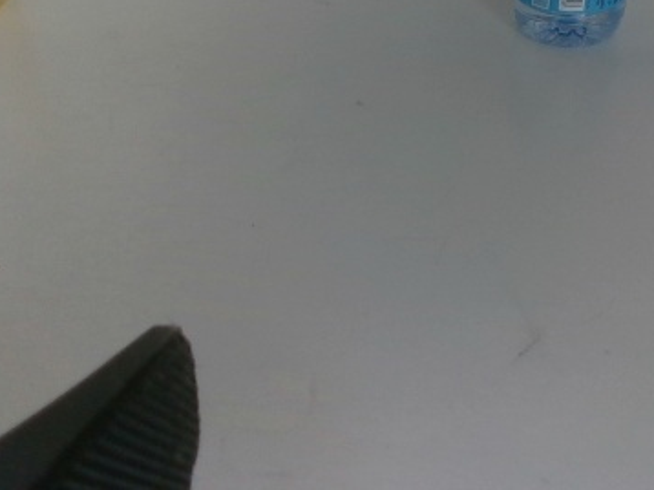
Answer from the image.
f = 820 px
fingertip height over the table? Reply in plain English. I'd estimate 5.5 in.
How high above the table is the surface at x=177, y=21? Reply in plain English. It's 0.0 in up.
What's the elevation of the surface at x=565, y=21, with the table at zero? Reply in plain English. Its height is 1.0 in.
